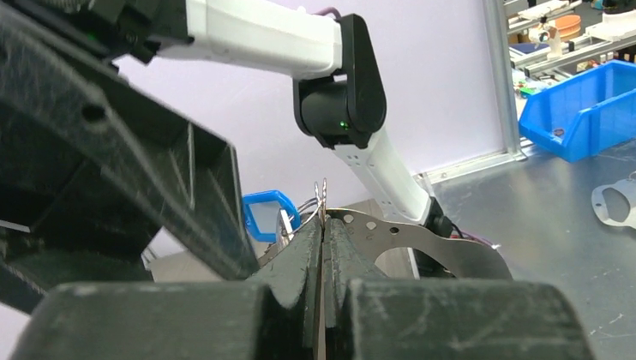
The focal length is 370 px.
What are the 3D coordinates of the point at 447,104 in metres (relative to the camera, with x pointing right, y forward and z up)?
(0.291, 0.826, 0.171)

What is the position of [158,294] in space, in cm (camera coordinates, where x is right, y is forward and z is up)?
(-1.5, 3.4, -1.1)

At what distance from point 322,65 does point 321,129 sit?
0.081 m

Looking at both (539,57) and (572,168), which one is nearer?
(572,168)

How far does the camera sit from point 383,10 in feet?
2.419

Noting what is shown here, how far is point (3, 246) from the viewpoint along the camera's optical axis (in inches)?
5.43

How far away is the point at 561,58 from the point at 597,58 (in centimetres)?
11.3

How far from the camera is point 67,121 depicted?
4.88 inches

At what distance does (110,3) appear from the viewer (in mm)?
204

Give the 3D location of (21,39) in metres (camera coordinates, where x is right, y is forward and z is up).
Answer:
(-0.092, 0.115, 0.043)

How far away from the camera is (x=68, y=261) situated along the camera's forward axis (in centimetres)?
15.3

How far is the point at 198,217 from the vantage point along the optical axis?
13.4cm

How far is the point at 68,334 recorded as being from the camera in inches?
1.26

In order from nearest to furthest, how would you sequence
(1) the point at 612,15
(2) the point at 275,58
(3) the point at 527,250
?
(2) the point at 275,58 → (3) the point at 527,250 → (1) the point at 612,15

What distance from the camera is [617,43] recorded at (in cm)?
110.4

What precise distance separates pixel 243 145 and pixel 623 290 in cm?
75.9

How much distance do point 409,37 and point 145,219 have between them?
713 mm

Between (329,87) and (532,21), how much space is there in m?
1.091

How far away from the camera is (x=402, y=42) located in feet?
2.509

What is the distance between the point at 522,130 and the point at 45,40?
0.919 m

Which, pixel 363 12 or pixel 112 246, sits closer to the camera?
pixel 112 246

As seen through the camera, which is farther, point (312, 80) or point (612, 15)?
point (612, 15)

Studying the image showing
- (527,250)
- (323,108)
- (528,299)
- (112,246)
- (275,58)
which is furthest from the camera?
(527,250)
